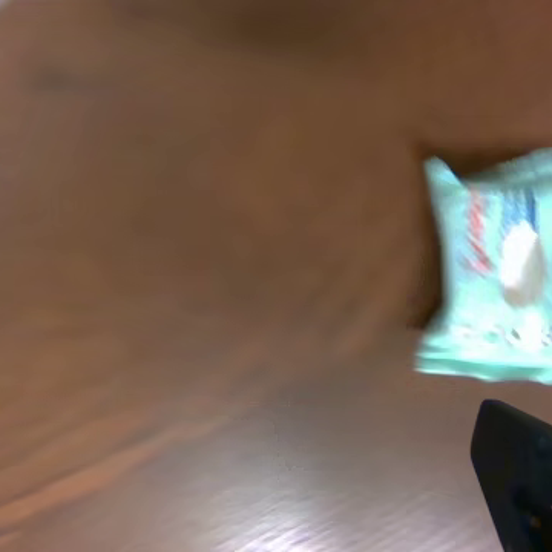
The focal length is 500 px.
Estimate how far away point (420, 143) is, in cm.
30.0
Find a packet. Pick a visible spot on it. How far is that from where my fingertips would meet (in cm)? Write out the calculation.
Where the fingertips would meet: at (204, 456), depth ≈ 9.5 cm
Packet: at (494, 336), depth ≈ 28.2 cm
Ahead = object depth − fingertip depth = 28.2 − 9.5 = 18.7 cm
Right of the fingertips ≈ 16.5 cm
Down from the fingertips ≈ 0.1 cm
Total distance = √(ahead² + right² + down²) = √(18.7² + 16.5² + 0.1²) = 24.9 cm
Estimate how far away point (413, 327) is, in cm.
30.2
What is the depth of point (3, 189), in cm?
35.4
